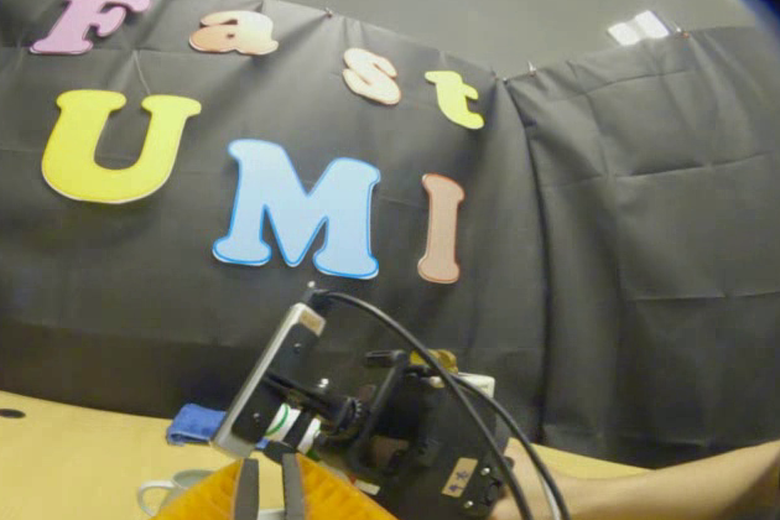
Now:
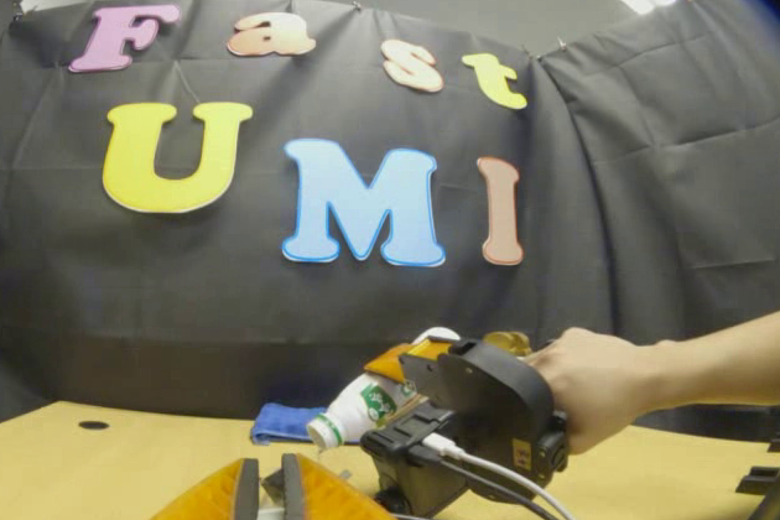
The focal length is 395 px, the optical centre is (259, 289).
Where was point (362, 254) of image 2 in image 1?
[293, 261]
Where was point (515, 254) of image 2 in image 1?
[451, 273]
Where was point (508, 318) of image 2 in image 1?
[436, 336]
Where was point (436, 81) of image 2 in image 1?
[394, 93]
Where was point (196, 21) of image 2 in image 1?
[164, 13]
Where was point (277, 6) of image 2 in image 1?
[248, 5]
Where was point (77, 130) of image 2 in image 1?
[25, 112]
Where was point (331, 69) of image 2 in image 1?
[289, 73]
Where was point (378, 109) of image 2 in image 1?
[329, 116]
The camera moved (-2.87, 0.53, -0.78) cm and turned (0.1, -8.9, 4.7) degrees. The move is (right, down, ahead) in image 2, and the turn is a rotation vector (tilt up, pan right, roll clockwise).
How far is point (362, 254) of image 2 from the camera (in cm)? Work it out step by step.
Match in image 1: (293, 261)
Lens distortion: small
Corrected for the turn = (293, 261) rotated by (-0.1, 8.9, -4.7) degrees = (354, 256)
Shift in x = 354 − 362 = -8 px, too small to triangulate
Depth by eye ≈ 82.6 cm
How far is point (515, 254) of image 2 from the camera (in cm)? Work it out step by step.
Match in image 1: (451, 273)
Lens distortion: too large to triangulate
Depth by eye ≈ 86.3 cm
